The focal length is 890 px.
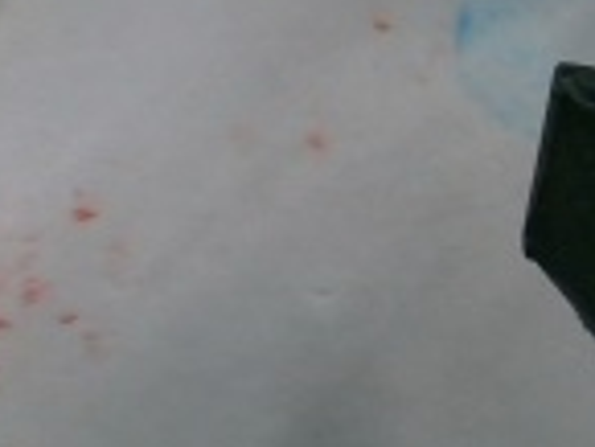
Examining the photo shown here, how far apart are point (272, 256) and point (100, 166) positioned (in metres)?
0.04

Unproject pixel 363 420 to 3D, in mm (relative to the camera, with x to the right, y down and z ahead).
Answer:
(10, 31, 145)

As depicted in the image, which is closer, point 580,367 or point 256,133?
point 580,367

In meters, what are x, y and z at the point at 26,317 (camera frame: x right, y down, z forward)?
(-0.049, 0.017, 0.158)

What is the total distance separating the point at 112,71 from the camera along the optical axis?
18.1 cm

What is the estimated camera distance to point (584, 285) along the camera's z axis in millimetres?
99

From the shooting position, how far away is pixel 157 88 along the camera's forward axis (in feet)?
0.58

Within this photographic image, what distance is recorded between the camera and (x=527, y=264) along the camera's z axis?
0.15 m

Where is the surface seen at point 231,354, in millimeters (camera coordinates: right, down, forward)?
(-12, 22, 152)

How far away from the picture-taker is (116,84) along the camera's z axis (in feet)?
0.59

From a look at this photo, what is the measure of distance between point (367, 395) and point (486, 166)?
0.05 m

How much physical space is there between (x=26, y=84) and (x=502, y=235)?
0.10m

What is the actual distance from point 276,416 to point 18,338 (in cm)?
4.9

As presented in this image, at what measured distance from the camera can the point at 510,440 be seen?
0.14 meters

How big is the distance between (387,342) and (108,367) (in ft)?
0.15

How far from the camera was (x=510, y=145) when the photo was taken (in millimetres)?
164

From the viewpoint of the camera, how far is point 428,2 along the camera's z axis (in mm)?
180

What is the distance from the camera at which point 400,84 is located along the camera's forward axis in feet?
0.56

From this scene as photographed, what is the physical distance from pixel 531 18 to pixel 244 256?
0.235 ft

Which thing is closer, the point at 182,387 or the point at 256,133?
the point at 182,387
